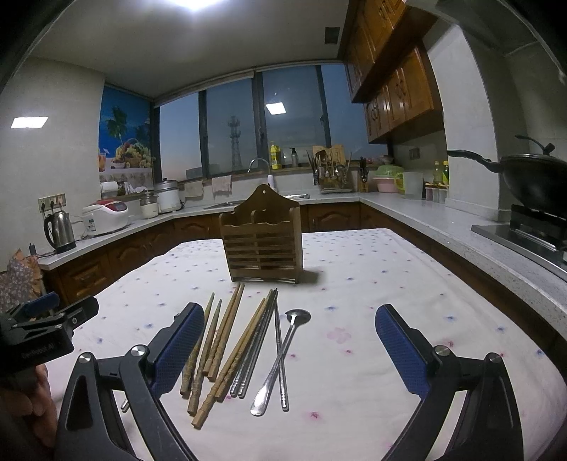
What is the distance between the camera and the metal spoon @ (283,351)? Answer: 233 mm
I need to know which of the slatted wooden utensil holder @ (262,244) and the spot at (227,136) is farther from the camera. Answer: the spot at (227,136)
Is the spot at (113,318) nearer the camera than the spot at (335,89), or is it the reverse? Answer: the spot at (113,318)
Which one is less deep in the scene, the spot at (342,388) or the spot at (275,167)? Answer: the spot at (342,388)
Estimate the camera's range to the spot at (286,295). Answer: 365 mm
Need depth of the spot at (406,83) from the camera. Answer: 826 mm
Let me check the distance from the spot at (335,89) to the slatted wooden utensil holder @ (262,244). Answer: 2181 mm
